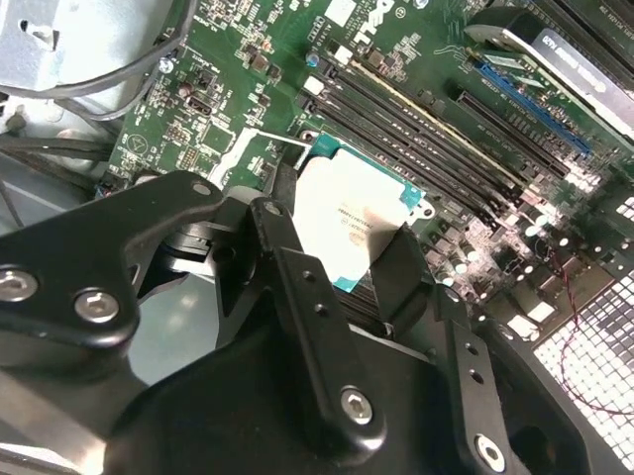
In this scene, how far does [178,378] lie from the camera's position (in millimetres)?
62

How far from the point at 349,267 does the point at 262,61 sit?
13.2 cm

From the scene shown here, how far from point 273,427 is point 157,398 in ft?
0.060

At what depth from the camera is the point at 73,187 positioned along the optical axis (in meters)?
0.264

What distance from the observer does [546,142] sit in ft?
0.794

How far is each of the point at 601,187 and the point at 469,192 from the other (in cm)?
9.0

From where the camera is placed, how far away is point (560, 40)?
15.1cm

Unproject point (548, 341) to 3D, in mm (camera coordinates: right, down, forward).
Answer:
(163, 75, 272)

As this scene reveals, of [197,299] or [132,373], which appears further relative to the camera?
[197,299]

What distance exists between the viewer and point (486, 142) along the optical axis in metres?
0.241

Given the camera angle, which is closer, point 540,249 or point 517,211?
point 517,211

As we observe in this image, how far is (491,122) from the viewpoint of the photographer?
0.742ft

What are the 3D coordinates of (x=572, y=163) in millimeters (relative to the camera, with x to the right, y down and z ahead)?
(165, -46, 249)

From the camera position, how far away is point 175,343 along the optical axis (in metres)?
0.278

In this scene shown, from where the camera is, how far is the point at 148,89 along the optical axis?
221 millimetres

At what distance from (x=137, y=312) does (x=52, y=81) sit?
13.2 centimetres

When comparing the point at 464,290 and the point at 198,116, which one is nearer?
the point at 198,116

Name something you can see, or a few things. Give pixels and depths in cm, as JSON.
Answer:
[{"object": "cpu", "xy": [348, 210], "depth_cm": 14.3}]
